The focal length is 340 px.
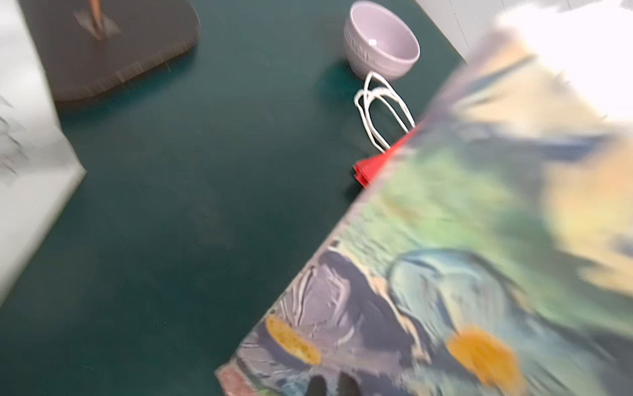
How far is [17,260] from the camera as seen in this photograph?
22.9 centimetres

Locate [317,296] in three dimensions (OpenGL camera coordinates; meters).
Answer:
(0.001, -0.035, -0.128)

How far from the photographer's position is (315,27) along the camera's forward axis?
1.711ft

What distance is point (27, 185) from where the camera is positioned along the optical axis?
234 mm

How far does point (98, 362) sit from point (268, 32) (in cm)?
40.0

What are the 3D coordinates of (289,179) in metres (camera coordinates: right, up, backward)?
(-0.027, 0.018, -0.355)

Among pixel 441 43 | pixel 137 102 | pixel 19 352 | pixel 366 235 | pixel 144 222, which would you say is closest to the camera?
pixel 366 235

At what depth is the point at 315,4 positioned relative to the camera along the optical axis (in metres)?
0.56

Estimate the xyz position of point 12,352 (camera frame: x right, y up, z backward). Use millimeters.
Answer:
(-178, -86, -208)

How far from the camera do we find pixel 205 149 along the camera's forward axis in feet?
1.09

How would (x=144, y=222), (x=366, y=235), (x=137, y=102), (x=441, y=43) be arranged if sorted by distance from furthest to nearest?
(x=441, y=43)
(x=137, y=102)
(x=144, y=222)
(x=366, y=235)

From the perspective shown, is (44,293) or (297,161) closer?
(44,293)

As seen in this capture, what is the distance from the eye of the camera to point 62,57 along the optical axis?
0.995 ft

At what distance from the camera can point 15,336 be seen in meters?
0.21

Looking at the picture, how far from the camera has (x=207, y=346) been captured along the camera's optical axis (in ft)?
0.82

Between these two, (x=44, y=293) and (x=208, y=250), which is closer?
(x=44, y=293)

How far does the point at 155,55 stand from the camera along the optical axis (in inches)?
13.57

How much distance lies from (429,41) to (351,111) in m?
0.33

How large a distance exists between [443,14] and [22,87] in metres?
0.80

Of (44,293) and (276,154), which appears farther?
(276,154)

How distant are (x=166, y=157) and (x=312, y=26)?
32.2cm

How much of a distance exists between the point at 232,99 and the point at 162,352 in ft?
0.81

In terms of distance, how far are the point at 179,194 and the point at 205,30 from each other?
0.722 ft
